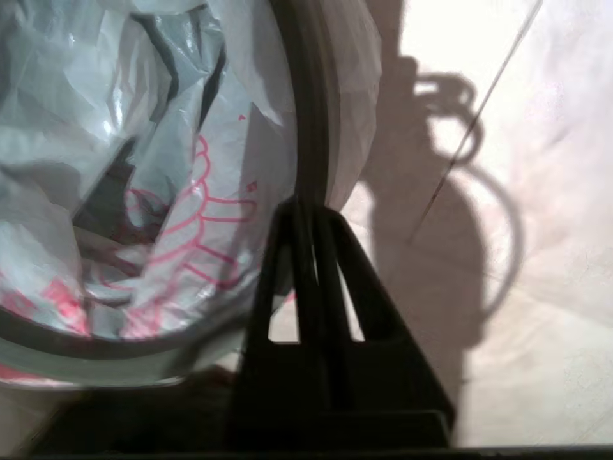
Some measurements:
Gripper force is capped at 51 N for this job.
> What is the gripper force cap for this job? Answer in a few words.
51 N
> Is the point at column 511, row 252 further away from the camera than the point at column 203, row 280?
Yes.
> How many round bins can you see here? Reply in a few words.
Just one
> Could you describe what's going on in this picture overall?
A round bin lined with a thin white plastic bag printed in pink stands on a pale floor, seen from above. A dark gripper reaches in from the bottom of the view towards the bin's rim. Shadows fall across the floor on the right.
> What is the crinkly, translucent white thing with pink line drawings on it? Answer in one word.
Bag
> Tell me by how much the point at column 589, row 214 is farther from the camera than the spot at column 29, row 146.
18.8 cm.
> Find the real distance, not the image one, between the point at column 511, row 252 and the spot at column 29, row 146.
42.7 cm.
